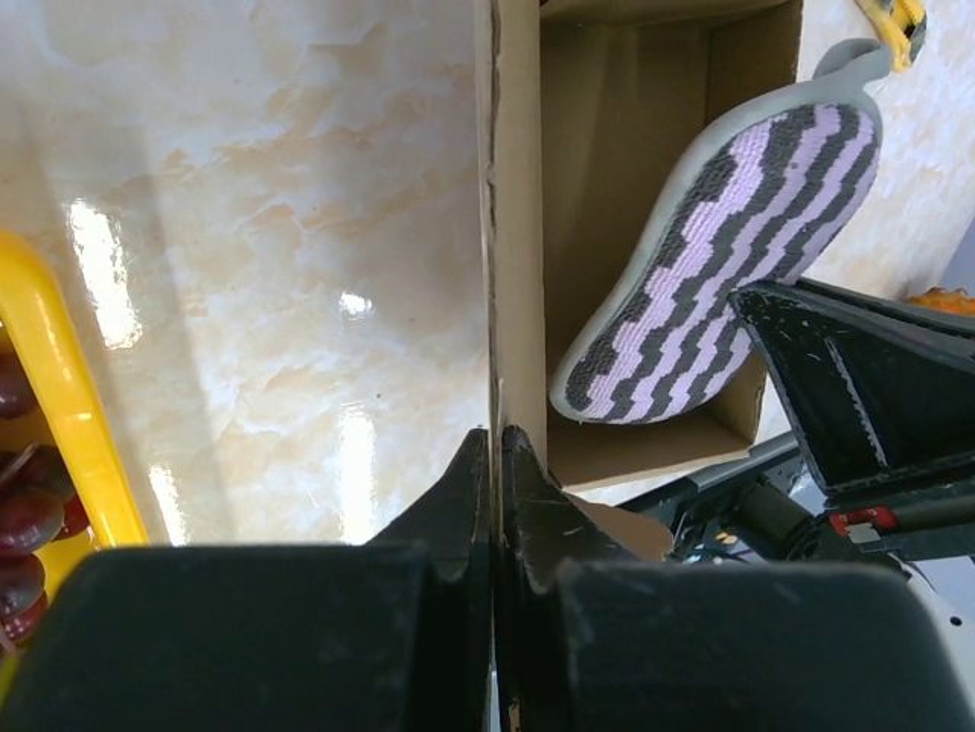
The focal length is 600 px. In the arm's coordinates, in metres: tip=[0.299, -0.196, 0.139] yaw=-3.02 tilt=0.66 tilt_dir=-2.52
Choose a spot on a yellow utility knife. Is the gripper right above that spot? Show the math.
Yellow utility knife: at (905, 37)
Spot straight below the gripper: (324, 275)
Offset right in the image: about 0.369 m
Offset up in the image: about 0.068 m
Image right, in the arm's axes = (cos(yaw), sin(yaw)) = (cos(-3.02), sin(-3.02)) = (-0.993, -0.121)
Image up, in the arm's axes = (-sin(yaw), cos(yaw)) = (0.121, -0.993)
Move = offset right * image right + offset up * image up = 0.369 * (-0.993, -0.121) + 0.068 * (0.121, -0.993) = (-0.358, -0.112) m
Goal = tip + move = (0.299, -0.196) + (-0.358, -0.112) = (-0.059, -0.308) m
Distance to move = sqrt((-0.358)^2 + (-0.112)^2) = 0.375 m
Lined up (within 0.02 m)? 0.375 >= 0.02, so no
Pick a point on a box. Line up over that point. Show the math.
Box: at (597, 90)
Spot straight below the gripper: (324, 275)
Offset right in the image: about 0.124 m
Offset up in the image: about 0.058 m
Image right, in the arm's axes = (cos(yaw), sin(yaw)) = (cos(-3.02), sin(-3.02)) = (-0.993, -0.121)
Image up, in the arm's axes = (-sin(yaw), cos(yaw)) = (0.121, -0.993)
Move = offset right * image right + offset up * image up = 0.124 * (-0.993, -0.121) + 0.058 * (0.121, -0.993) = (-0.116, -0.073) m
Goal = tip + move = (0.299, -0.196) + (-0.116, -0.073) = (0.183, -0.269) m
Distance to move = sqrt((-0.116)^2 + (-0.073)^2) = 0.137 m
Lined up to begin with (within 0.02 m)? 0.137 >= 0.02, so no
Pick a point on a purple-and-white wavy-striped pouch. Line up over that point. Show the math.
Purple-and-white wavy-striped pouch: at (780, 171)
Spot straight below the gripper: (324, 275)
Offset right in the image: about 0.100 m
Offset up in the image: about 0.051 m
Image right, in the arm's axes = (cos(yaw), sin(yaw)) = (cos(-3.02), sin(-3.02)) = (-0.993, -0.121)
Image up, in the arm's axes = (-sin(yaw), cos(yaw)) = (0.121, -0.993)
Move = offset right * image right + offset up * image up = 0.100 * (-0.993, -0.121) + 0.051 * (0.121, -0.993) = (-0.093, -0.063) m
Goal = tip + move = (0.299, -0.196) + (-0.093, -0.063) = (0.206, -0.259) m
Distance to move = sqrt((-0.093)^2 + (-0.063)^2) = 0.112 m
Lined up to begin with (within 0.02 m)? 0.112 >= 0.02, so no
